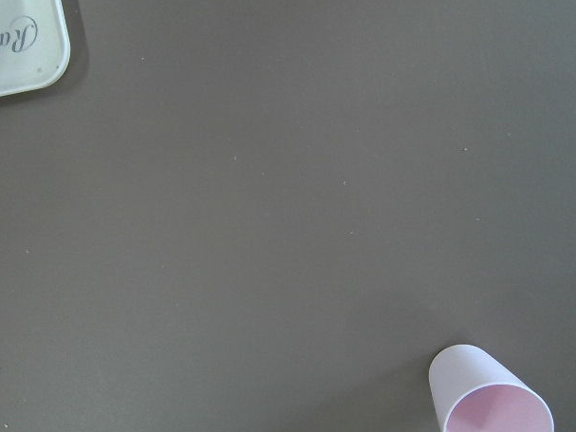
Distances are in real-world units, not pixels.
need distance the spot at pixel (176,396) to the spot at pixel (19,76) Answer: 0.315 metres.
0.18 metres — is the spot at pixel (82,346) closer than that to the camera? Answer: No.
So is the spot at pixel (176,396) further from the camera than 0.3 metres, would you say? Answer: Yes.
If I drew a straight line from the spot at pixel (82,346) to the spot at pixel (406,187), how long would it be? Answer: 0.329 metres.
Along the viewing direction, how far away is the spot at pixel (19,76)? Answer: 0.372 metres.
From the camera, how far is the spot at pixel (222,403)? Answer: 0.410 metres.
